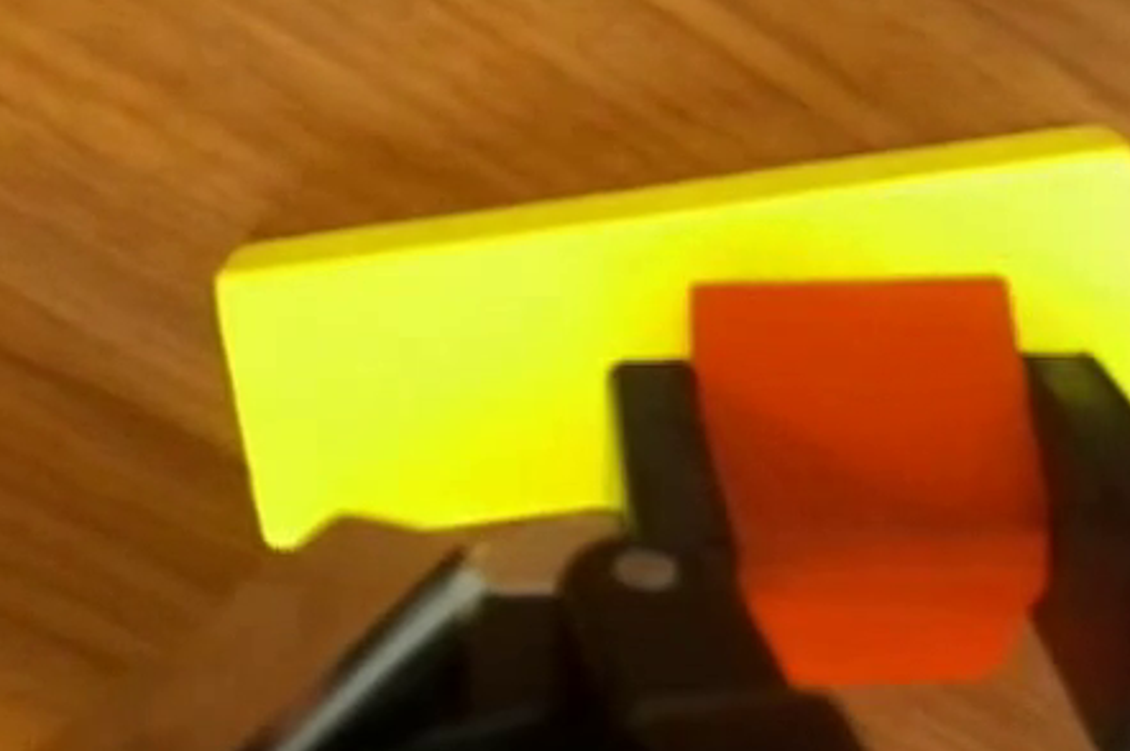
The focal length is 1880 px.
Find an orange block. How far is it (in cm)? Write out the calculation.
Location: (873, 478)
Endpoints: (845, 282), (910, 680)
Span in pixels = √((910 − 845)² + (680 − 282)²) = 403 px
Actual span ≈ 3.6 cm
Depth = focal length × actual span / span in pixels = 1880 × 3.6 / 403 = 16.8 cm
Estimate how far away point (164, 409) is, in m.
0.208
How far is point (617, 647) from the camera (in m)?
0.117
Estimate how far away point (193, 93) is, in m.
0.199
